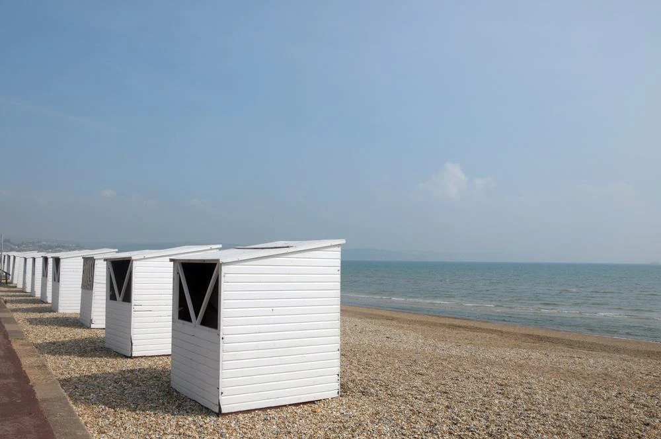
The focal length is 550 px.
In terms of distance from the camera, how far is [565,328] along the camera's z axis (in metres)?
24.8

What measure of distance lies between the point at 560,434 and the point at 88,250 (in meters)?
18.6

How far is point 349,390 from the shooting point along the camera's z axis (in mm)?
8359

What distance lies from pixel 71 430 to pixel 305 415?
2.71 m

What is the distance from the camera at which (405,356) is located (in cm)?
1255

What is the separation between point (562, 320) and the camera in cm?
2812

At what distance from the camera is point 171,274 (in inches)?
445

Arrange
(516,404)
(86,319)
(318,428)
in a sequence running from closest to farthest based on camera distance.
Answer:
1. (318,428)
2. (516,404)
3. (86,319)

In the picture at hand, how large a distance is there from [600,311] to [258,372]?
32495mm

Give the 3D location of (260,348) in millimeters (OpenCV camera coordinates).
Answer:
(-907, 1665, 7023)

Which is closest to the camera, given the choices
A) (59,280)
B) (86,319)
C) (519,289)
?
(86,319)

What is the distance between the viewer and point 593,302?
4041cm

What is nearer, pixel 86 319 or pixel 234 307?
pixel 234 307

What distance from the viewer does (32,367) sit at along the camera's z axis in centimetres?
938

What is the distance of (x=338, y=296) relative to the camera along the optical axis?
7707 millimetres

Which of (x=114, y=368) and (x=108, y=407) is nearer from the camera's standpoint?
(x=108, y=407)

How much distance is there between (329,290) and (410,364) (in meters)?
4.52

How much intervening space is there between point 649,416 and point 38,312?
17.5 metres

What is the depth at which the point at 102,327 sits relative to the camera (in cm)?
1462

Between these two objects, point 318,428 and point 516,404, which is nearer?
point 318,428

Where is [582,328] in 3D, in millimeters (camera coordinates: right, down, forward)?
(11566, 5018, 25000)

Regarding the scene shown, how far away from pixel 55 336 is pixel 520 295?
4037cm

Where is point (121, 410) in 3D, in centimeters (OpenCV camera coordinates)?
(-270, 246, 703)
